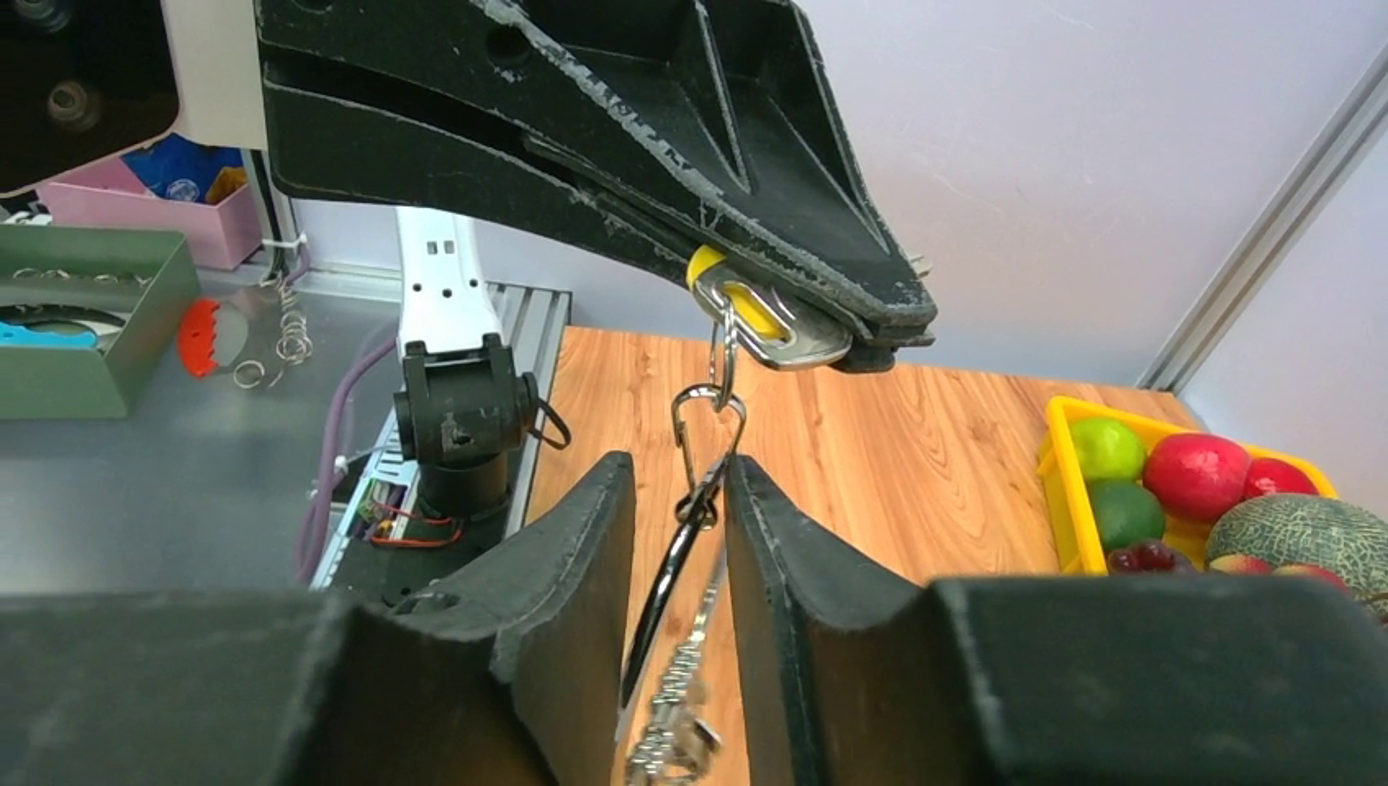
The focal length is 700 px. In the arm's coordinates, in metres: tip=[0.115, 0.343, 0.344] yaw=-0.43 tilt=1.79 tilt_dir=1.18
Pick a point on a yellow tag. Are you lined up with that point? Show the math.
Yellow tag: at (740, 308)
Spot straight below the gripper: (658, 473)
Error right in the image ≈ 0.008 m
Error up in the image ≈ -0.007 m (measured parallel to the ground, though from here the point appears above the landing spot)
Image right, in the arm's axes = (cos(yaw), sin(yaw)) = (cos(-0.43), sin(-0.43)) = (0.909, -0.417)
Image up, in the arm's axes = (-sin(yaw), cos(yaw)) = (0.417, 0.909)
Move = error right × image right + error up × image up = 0.008 × (0.909, -0.417) + (-0.007) × (0.417, 0.909) = (0.004, -0.010) m
Goal = tip + move = (0.115, 0.343) + (0.004, -0.010) = (0.119, 0.333) m
Length of the move = √(0.004² + (-0.010)²) = 0.011 m
Lined up (within 0.02 m)? 0.011 < 0.02, so yes
